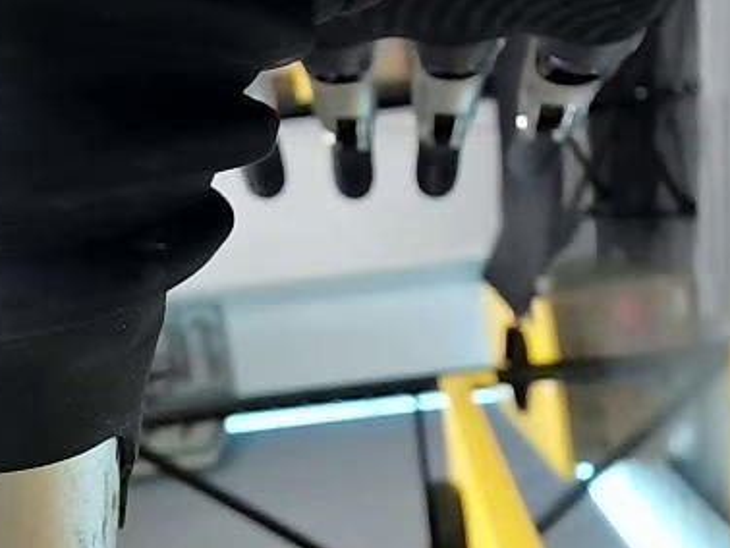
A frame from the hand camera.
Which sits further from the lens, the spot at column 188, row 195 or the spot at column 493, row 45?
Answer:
the spot at column 493, row 45
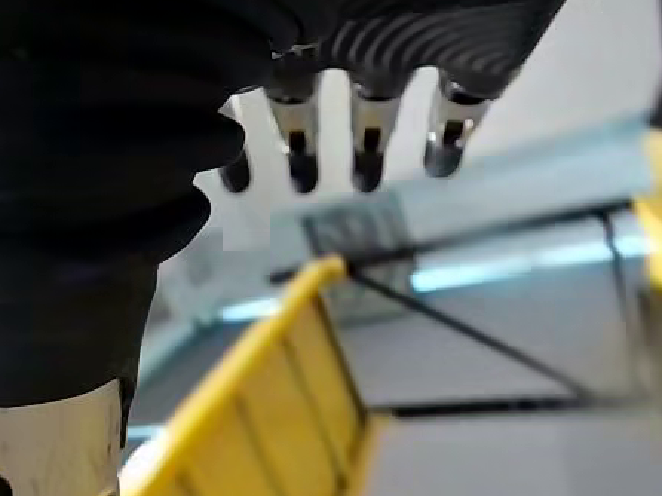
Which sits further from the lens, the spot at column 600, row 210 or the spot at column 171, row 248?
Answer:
the spot at column 600, row 210
